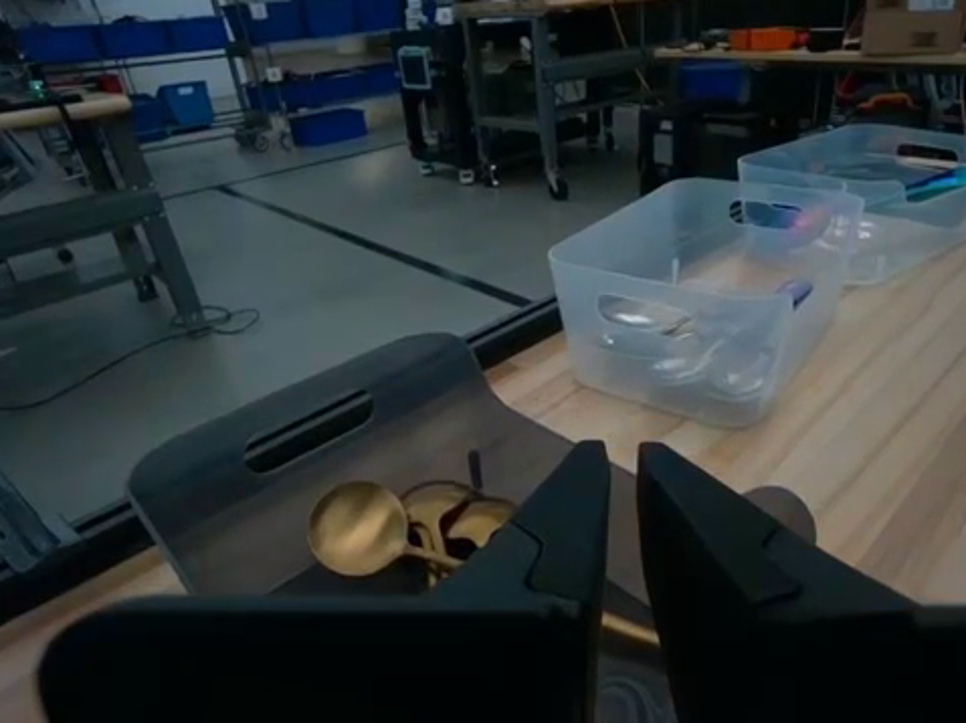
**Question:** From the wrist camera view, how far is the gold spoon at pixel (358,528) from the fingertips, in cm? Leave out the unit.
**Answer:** 18.3

